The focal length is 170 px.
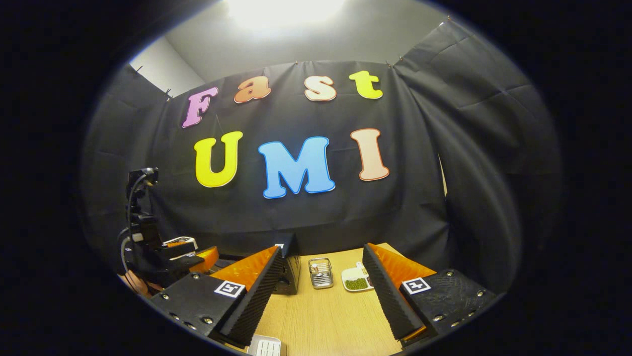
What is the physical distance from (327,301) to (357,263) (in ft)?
0.762

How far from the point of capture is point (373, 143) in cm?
78.3

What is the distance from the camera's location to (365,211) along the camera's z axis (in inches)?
29.18

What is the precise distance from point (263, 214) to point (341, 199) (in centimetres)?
37.6

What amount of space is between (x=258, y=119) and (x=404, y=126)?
81.3cm

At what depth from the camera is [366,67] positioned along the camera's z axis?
0.875 meters

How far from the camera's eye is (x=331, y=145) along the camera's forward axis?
777mm

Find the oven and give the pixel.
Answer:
[194,257]

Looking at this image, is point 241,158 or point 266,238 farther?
point 241,158

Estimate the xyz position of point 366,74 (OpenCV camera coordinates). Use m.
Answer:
(0.334, -0.799, 0.859)

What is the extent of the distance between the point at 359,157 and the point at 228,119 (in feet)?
2.505

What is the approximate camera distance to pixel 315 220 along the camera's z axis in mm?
733

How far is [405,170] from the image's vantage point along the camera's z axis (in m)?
0.765

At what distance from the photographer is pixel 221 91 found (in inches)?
31.98

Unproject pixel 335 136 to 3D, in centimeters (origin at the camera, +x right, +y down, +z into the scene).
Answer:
(9.6, -23.4, 78.4)

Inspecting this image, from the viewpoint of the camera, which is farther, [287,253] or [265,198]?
[265,198]

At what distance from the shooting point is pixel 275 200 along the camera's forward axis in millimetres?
739

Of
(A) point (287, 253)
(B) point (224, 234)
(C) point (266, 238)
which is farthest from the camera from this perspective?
(B) point (224, 234)
